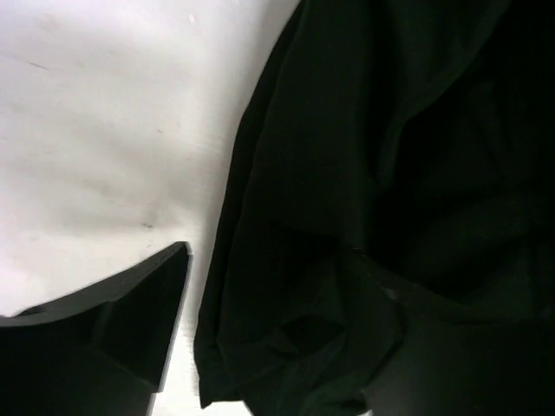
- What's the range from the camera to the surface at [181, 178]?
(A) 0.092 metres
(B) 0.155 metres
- (B) 0.155 metres
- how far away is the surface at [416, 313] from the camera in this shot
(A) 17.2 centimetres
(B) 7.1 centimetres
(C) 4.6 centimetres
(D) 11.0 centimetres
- (B) 7.1 centimetres
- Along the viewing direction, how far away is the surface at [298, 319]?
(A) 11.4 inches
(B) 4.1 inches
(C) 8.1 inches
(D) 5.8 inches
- (D) 5.8 inches
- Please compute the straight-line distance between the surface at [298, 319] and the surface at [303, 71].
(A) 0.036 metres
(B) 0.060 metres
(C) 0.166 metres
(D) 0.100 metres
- (D) 0.100 metres
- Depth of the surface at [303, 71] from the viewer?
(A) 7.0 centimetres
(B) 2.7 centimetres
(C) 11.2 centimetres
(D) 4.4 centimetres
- (C) 11.2 centimetres
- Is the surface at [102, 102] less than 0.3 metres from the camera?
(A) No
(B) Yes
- (B) Yes
